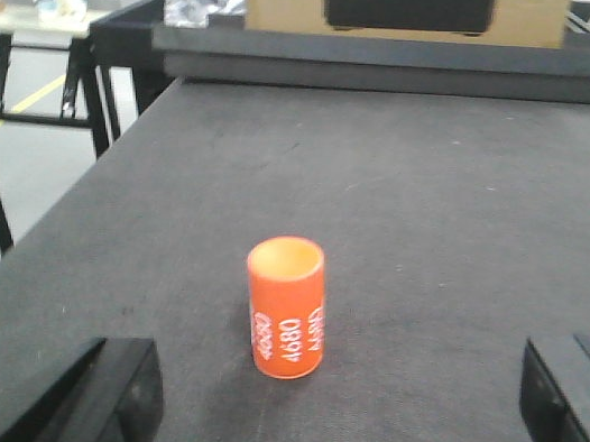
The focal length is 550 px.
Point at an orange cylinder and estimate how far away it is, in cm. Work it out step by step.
Pixel: (285, 265)
Edges: (286, 237), (286, 378)
Span in the image = 378 - 237 = 141 px
Actual span: about 9.0 cm
Depth = focal length * actual span / span in the image = 550 * 9.0 / 141 = 35.1 cm
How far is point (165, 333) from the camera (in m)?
0.390
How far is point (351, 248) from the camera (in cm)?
48.8
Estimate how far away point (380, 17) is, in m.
0.799
